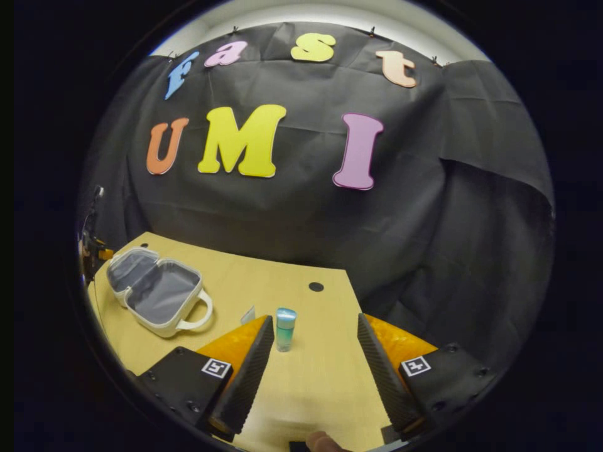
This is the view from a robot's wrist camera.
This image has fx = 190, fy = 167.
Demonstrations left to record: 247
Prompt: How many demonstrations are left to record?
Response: There are 247 demonstrations left to record.

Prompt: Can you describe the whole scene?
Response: A gripper with two dark and orange fingers reaches over a pale wooden table that holds an open white case and a small blue-green container. Behind the table hangs a dark cloth with colourful letters spelling "Fast UMI". The round fisheye view is surrounded by black.

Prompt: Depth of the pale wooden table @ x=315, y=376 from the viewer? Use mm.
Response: That's 272mm.

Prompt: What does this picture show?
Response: It shows a fisheye view of a gripper over a pale wooden table with an open case and a small bluish container on it, in front of a dark curtain with colourful letters.

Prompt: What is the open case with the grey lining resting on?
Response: The open case is resting on the pale wooden table.

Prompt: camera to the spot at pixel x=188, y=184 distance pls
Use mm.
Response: That's 666mm.

